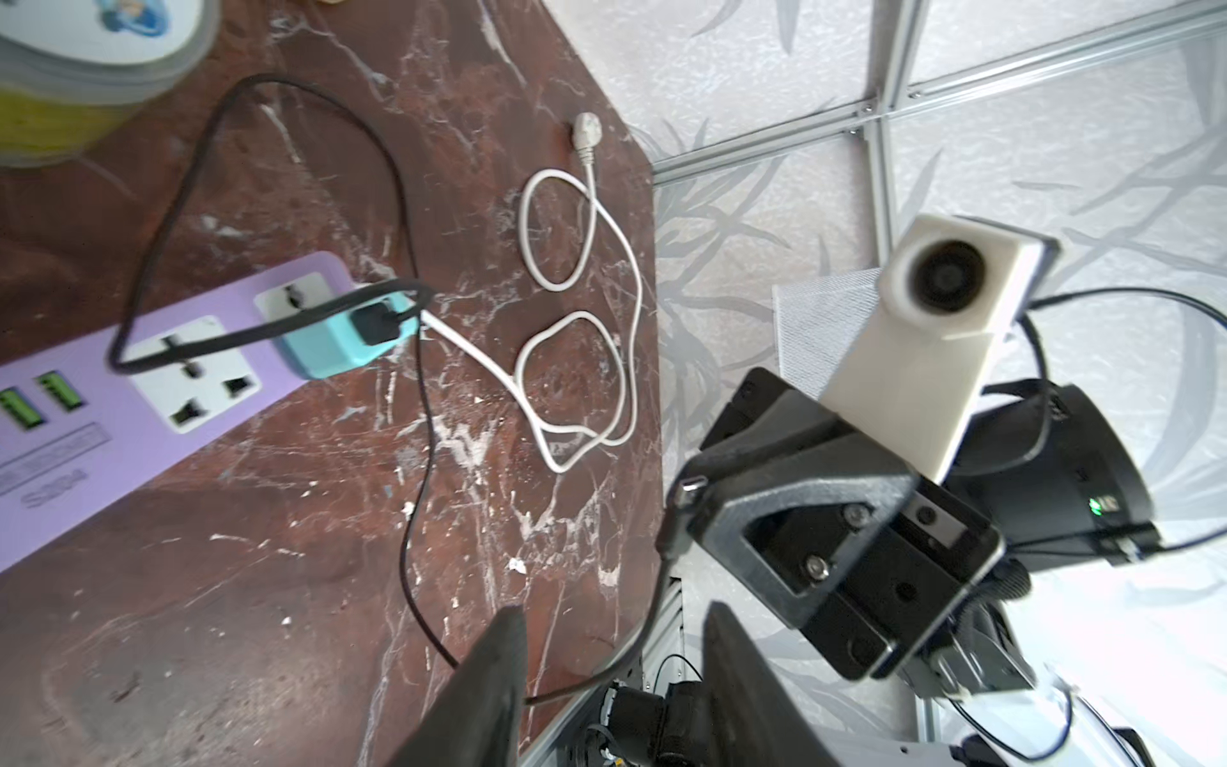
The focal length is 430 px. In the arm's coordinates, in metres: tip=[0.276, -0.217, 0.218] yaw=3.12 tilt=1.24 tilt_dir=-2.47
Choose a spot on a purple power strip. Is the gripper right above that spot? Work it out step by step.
Purple power strip: at (100, 449)
Where the gripper would land: (162, 553)
Error right in the image ≈ -0.032 m
Error up in the image ≈ 0.039 m
Image right, in the arm's axes = (cos(yaw), sin(yaw)) = (cos(3.12), sin(3.12)) = (-1.000, 0.022)
Image up, in the arm's axes = (-sin(yaw), cos(yaw)) = (-0.022, -1.000)
Move = error right · image right + error up · image up = -0.032 · (-1.000, 0.022) + 0.039 · (-0.022, -1.000) = (0.031, -0.040) m
New position = tip + move = (0.276, -0.217) + (0.031, -0.040) = (0.307, -0.257) m
Distance to move = √(0.031² + (-0.040)²) = 0.051 m
Lined up (within 0.02 m)? 0.051 ≥ 0.02, so no
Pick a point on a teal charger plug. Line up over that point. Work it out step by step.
Teal charger plug: at (339, 344)
Where the gripper would land: (162, 553)
Error right in the image ≈ 0.015 m
Error up in the image ≈ 0.079 m
Image right, in the arm's axes = (cos(yaw), sin(yaw)) = (cos(3.12), sin(3.12)) = (-1.000, 0.022)
Image up, in the arm's axes = (-sin(yaw), cos(yaw)) = (-0.022, -1.000)
Move = error right · image right + error up · image up = 0.015 · (-1.000, 0.022) + 0.079 · (-0.022, -1.000) = (-0.017, -0.079) m
New position = tip + move = (0.276, -0.217) + (-0.017, -0.079) = (0.259, -0.296) m
Distance to move = √((-0.017)² + (-0.079)²) = 0.081 m
Already lined up (within 0.02 m)? 0.081 ≥ 0.02, so no
